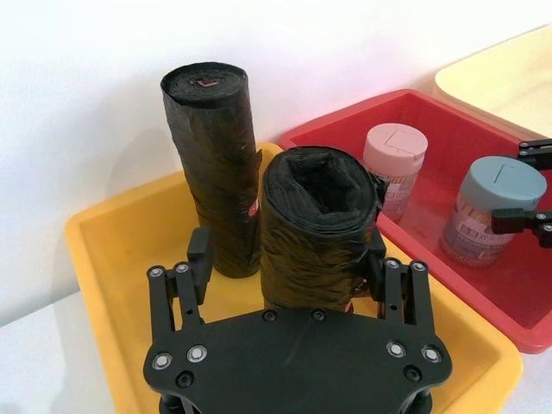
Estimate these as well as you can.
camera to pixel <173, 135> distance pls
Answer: ~198mm.
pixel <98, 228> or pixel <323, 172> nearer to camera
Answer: Pixel <323, 172>.
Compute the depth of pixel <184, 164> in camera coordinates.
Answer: ~211mm.
